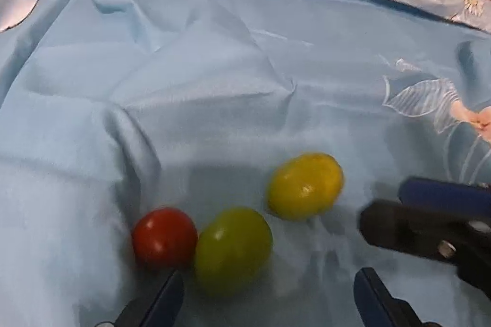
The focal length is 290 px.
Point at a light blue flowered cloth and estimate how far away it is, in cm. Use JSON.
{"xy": [184, 53], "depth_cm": 18.2}
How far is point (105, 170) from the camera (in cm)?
12.1
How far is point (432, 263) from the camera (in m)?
0.169
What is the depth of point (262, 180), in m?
0.173
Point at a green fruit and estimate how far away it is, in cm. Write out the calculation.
Location: (234, 247)
Opposite edges: (199, 284), (263, 218)
Apparent span = sqrt((263 - 199)**2 + (284 - 218)**2) = 92 px
True span ~ 4.2 cm
Depth = focal length * true span / apparent span = 290 * 4.2 / 92 = 13.2 cm
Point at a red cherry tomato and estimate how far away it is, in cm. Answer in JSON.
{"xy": [163, 238], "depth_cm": 11.9}
